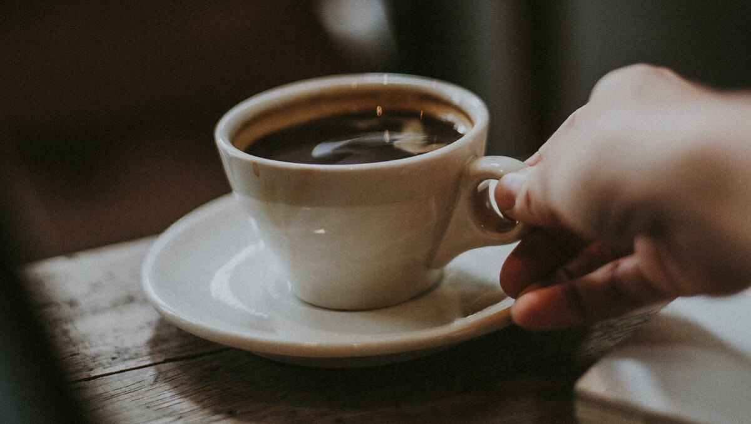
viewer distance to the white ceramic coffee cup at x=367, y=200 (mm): 254
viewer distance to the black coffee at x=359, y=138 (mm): 312
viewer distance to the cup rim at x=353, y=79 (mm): 332
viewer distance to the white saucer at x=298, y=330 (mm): 268
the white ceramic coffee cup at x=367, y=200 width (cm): 9.9
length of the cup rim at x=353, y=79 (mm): 101
